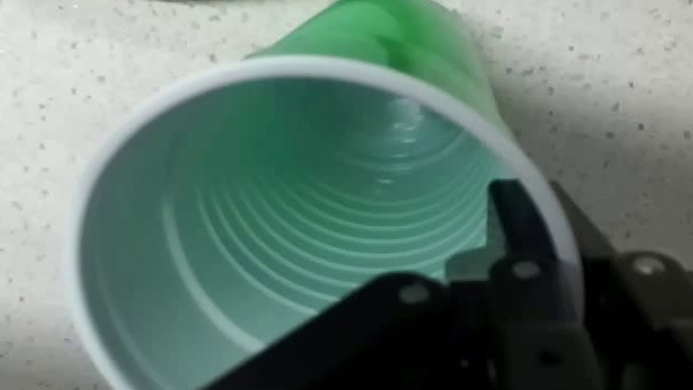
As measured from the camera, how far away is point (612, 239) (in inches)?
11.17

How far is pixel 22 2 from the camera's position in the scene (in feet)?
0.904

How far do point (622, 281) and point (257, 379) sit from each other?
0.184 feet

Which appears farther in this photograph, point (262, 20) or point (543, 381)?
point (262, 20)

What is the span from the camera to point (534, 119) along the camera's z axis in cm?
26.7

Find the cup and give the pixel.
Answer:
[337,203]

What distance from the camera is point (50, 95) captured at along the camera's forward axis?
29.1cm

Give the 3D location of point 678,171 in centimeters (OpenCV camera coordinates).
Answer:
(11.3, -0.8, 26.8)

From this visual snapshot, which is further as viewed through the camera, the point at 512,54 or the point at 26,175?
the point at 26,175

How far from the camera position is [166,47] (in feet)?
0.904

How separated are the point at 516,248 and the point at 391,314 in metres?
0.028

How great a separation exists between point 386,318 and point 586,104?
173 millimetres

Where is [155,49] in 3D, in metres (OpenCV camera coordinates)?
(-0.065, -0.050, 0.276)

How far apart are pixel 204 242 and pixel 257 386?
0.090m

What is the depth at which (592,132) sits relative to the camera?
266mm

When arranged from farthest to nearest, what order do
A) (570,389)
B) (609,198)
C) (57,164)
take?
1. (57,164)
2. (609,198)
3. (570,389)

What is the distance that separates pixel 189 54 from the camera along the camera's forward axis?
27.6cm

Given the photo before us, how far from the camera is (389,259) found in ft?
0.712
